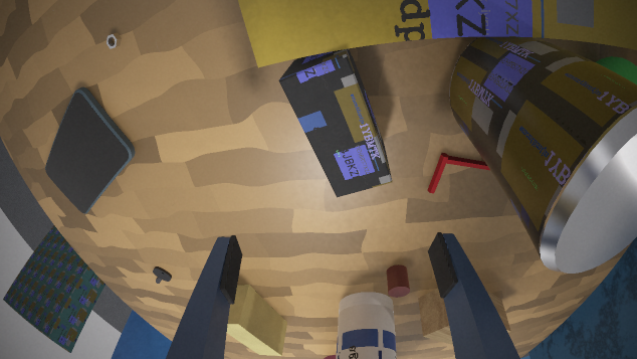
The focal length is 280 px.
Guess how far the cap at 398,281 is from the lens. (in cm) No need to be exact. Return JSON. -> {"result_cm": 23}
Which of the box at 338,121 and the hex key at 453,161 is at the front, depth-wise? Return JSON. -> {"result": "box"}
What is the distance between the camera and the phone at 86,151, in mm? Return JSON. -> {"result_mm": 184}
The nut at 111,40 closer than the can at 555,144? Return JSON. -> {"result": false}
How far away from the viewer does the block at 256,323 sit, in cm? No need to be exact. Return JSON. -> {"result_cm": 28}
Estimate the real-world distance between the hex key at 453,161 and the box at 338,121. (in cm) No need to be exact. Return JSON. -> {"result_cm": 9}
